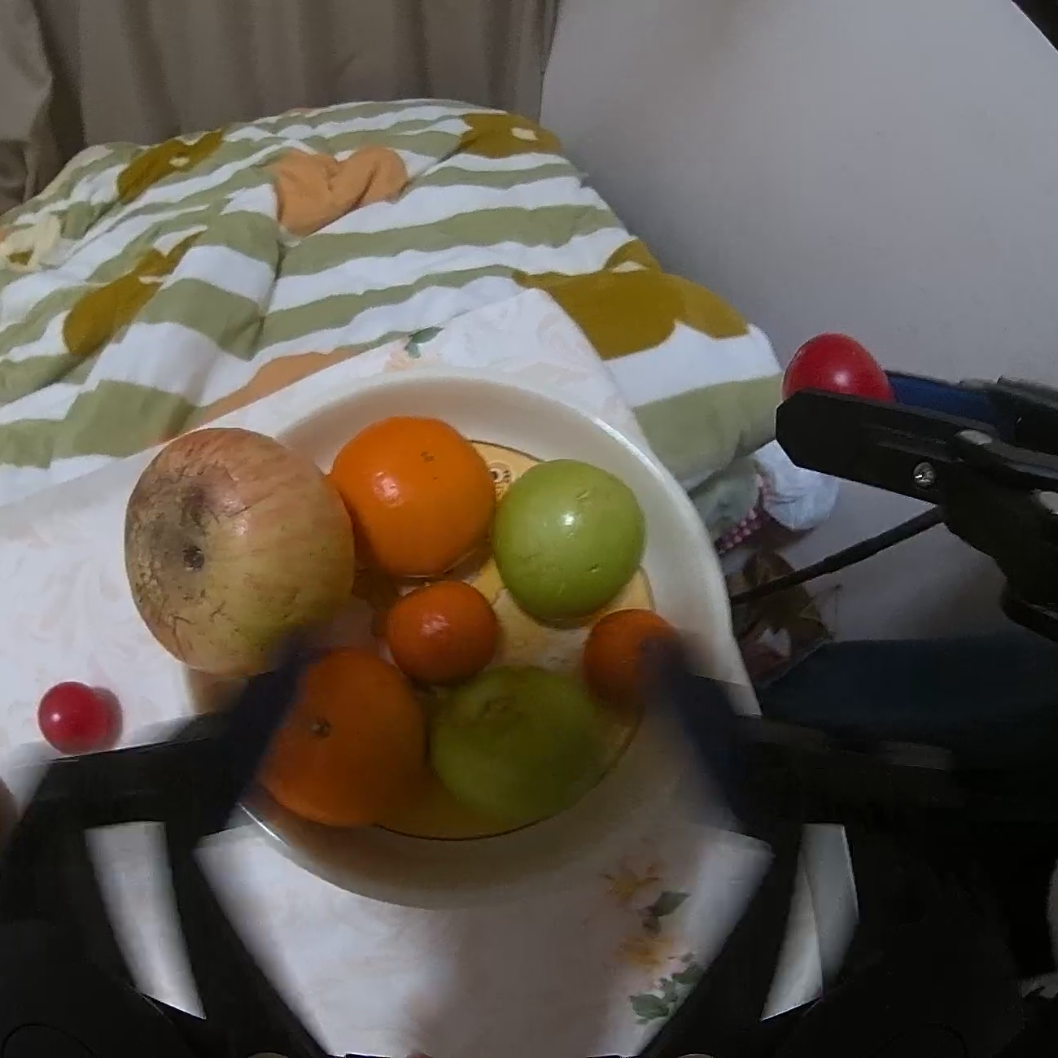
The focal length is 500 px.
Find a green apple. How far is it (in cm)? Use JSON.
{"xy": [569, 539], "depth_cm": 15.6}
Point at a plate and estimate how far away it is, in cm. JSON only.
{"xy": [684, 521], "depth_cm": 18.3}
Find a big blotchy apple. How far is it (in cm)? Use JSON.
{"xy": [236, 548], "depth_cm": 10.7}
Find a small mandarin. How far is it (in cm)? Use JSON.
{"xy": [443, 631], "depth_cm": 15.1}
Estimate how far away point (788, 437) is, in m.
0.099
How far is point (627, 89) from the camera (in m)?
0.661
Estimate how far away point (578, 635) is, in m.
0.187
